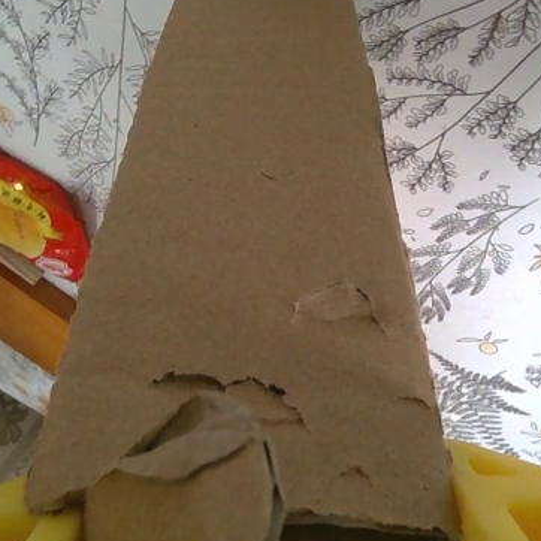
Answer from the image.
Q: If a printed copy of the photo were rotated by 180 degrees twice, where would the red snack packet at pixel 12,201 be, right or left?
A) left
B) right
A: A
Q: After the wrist spins the camera 360 degrees about its viewing axis, where does the wooden board at pixel 29,316 appear, right or left?
A) left
B) right
A: A
Q: If the image is split into two equal columns numbered 0 and 1 from the left, which holds the wooden board at pixel 29,316, column 1 or column 0?
A) column 1
B) column 0
A: B
